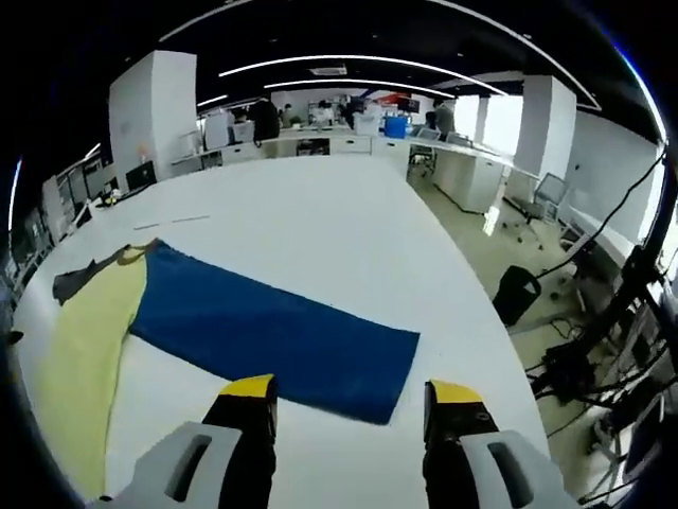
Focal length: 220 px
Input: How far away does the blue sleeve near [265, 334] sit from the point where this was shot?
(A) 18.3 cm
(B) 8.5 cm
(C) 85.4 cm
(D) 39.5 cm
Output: (A)
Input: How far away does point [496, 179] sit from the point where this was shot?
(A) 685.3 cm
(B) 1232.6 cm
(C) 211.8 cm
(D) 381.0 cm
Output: (C)
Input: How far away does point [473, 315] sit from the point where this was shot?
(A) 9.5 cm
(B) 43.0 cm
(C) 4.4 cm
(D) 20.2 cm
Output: (D)
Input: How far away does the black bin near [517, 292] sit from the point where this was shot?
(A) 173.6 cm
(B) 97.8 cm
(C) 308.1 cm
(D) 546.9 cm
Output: (B)
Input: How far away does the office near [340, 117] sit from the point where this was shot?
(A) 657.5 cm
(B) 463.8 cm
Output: (B)
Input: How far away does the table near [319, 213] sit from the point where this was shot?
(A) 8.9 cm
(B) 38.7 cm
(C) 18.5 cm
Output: (B)
